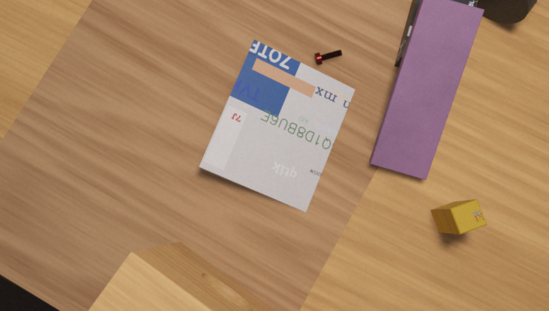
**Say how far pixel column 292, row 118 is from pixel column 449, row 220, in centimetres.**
15.7

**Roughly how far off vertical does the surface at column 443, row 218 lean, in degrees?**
0

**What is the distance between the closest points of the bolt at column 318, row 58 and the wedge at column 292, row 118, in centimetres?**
0.6

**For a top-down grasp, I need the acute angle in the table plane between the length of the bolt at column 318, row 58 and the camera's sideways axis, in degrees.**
16

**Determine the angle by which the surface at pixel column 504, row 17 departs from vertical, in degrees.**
0

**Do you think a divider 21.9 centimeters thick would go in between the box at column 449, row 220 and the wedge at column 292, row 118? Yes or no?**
No

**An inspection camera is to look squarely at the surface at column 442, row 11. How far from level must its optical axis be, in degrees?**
73

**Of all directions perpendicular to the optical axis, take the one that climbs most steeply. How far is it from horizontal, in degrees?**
7

